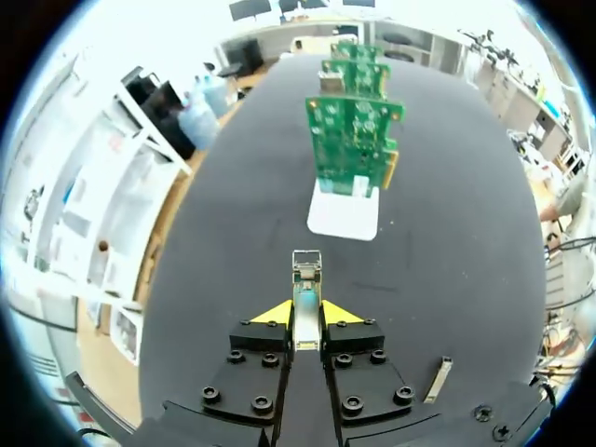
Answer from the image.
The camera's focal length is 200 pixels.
Which one is less deep in the scene, the spot at (332, 101) or the spot at (145, 200)?

the spot at (332, 101)

Along the viewing direction, how far away is the spot at (464, 181)?

about 23.1 cm

distance from camera to the spot at (299, 364)?

about 17.7 cm

